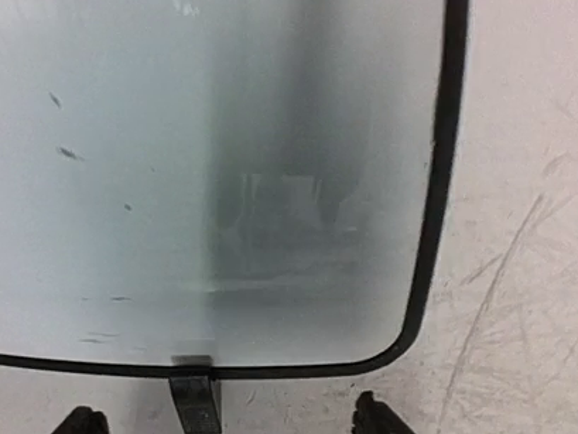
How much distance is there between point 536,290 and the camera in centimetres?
19.5

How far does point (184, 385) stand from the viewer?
0.481ft

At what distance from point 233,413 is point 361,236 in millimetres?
91

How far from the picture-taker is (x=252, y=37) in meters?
0.09

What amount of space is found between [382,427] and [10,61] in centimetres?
11.1

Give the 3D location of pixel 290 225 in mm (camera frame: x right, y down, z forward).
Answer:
(0, 2, 120)

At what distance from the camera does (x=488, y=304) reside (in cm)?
19.2

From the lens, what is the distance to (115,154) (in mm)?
106

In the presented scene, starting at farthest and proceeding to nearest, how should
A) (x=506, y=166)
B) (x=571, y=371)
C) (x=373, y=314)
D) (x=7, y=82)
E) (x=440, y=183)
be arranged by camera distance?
(x=506, y=166) > (x=571, y=371) > (x=373, y=314) > (x=440, y=183) > (x=7, y=82)

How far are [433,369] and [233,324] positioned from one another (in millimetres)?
89

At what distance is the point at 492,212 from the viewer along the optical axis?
0.685ft

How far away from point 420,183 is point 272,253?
4.1 cm

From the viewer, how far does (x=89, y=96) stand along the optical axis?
0.322ft

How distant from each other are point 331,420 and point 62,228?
0.12 metres

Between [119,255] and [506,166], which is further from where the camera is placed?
[506,166]

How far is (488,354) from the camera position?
0.601 ft

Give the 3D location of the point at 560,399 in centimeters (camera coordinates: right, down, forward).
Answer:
(11.6, 7.7, 17.5)

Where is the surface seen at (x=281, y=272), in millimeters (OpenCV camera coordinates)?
(-2, 14, 128)

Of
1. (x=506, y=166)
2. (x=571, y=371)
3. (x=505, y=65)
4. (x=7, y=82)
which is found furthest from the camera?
(x=505, y=65)

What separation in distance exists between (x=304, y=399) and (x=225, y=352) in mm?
47

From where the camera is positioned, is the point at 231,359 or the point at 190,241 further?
the point at 231,359

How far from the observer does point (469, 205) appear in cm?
21.0

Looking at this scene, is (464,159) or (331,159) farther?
(464,159)
